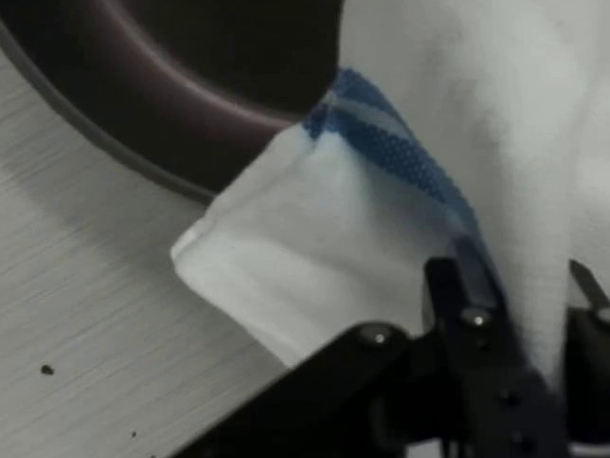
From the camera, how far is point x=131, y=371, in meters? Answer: About 0.365 m.
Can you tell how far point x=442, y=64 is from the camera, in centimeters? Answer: About 13.8 cm.
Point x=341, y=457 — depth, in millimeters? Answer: About 108 mm.
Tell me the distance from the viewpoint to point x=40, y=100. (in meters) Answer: About 0.328 m.
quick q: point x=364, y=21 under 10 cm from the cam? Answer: No.
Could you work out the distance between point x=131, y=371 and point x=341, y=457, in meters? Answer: About 0.275 m.
